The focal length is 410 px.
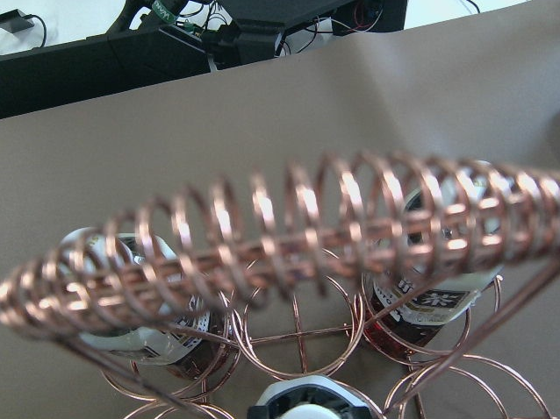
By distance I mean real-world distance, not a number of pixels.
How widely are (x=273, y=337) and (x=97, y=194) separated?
0.244 meters

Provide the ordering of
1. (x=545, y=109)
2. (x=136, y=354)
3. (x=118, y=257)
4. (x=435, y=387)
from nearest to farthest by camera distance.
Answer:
(x=118, y=257), (x=136, y=354), (x=435, y=387), (x=545, y=109)

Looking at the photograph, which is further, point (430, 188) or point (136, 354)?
point (136, 354)

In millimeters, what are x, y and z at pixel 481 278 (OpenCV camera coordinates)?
(98, 34, 199)

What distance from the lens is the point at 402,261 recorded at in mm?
73

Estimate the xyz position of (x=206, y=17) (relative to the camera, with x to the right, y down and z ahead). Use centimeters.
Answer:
(-11.8, -31.0, 66.1)

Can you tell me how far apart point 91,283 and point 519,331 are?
1.236 ft

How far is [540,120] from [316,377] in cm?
41.9

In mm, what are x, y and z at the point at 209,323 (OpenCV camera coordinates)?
(-48, 77, 277)

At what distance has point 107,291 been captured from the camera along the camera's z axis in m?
0.077

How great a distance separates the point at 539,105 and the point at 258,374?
1.370 feet

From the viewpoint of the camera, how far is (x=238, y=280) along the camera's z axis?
70 mm

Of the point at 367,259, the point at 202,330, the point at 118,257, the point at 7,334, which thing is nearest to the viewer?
the point at 367,259

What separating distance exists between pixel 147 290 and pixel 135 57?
502 millimetres

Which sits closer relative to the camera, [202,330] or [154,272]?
[154,272]

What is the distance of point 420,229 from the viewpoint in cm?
8.0

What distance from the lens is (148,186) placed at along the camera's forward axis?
0.441 m

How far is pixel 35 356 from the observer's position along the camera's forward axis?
14.43 inches

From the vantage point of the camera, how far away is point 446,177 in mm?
102

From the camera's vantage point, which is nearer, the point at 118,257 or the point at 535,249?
the point at 535,249

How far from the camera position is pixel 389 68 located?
495 mm

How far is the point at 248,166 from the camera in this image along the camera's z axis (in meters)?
0.444

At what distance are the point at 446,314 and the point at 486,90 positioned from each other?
1.105 ft
